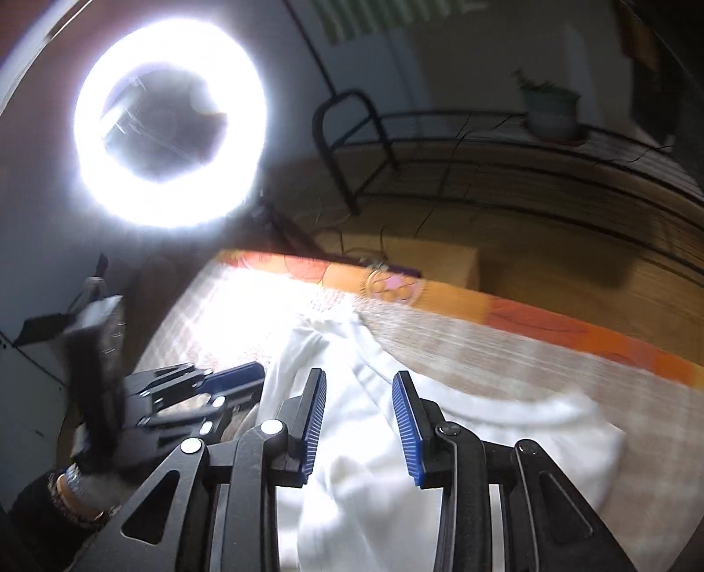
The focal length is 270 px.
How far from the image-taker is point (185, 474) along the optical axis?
0.173ft

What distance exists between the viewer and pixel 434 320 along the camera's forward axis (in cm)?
18.3

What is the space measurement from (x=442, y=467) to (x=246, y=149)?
0.304m

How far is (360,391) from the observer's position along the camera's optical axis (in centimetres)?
17.3

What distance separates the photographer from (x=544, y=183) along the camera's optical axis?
59.3cm

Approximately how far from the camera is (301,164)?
138.5 centimetres

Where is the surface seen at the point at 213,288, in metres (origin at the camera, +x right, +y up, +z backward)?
(-0.202, 0.025, -0.355)

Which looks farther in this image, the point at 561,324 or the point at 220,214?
the point at 220,214

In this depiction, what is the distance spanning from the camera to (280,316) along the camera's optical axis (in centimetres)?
25.0

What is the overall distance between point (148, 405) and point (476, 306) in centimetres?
24.4

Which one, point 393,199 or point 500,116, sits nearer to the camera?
point 500,116

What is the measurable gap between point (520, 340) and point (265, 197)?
32.2 centimetres

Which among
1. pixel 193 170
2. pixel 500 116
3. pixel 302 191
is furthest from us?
pixel 302 191

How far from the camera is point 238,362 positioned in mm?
237

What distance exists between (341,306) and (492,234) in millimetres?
537

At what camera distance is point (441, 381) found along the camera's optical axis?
156mm

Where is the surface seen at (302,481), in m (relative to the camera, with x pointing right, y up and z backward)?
(-0.015, -0.050, -0.065)
